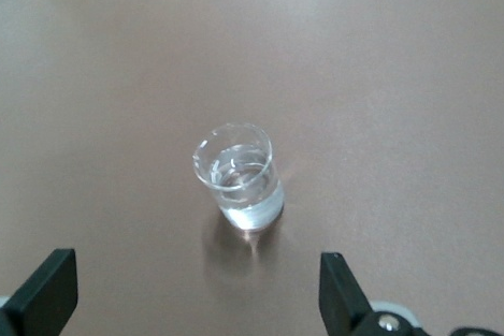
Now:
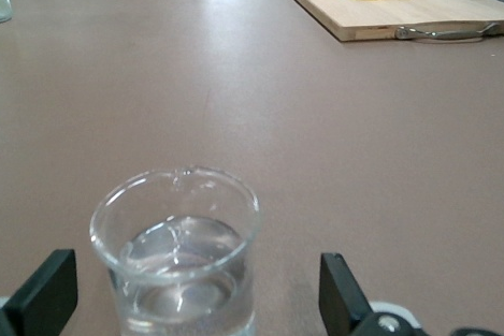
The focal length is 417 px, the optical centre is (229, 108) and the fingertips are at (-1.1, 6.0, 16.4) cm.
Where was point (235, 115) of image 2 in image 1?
[264, 38]
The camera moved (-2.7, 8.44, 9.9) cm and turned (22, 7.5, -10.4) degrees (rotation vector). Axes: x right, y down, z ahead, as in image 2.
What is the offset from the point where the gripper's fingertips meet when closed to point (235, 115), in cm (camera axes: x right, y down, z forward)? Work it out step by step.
In image 1: (264, 38)
Lens distortion: small
With the camera's turn undone = (264, 38) rotated by (-22, -7.5, 10.4) degrees = (206, 202)
Disparity in y = 202 − 115 = 87 px
Pixels from centre = 202 − 108 = 94 px
Depth = (focal length × move down − pixels from centre × move ahead) / disparity = (417 × 8.44 − 94 × 9.9) / 87 = (3519.48 − 930.6) / 87 = 2588.88 / 87 = 29.8 cm
Right of the camera = (x − centre x) × depth / focal length = (235 − 229) × 29.8 / 417 = 0.4 cm
Down from the camera = (y − centre y) × depth / focal length = (115 − 108) × 29.8 / 417 = 0.5 cm
From the fingertips = (right, down, depth) − fingertips = (0.4, 0.5, 29.8) − (-1.1, 6.0, 16.4) = (1.5, -5.5, 13.4) cm
Would closing now pinch that exact spot? no
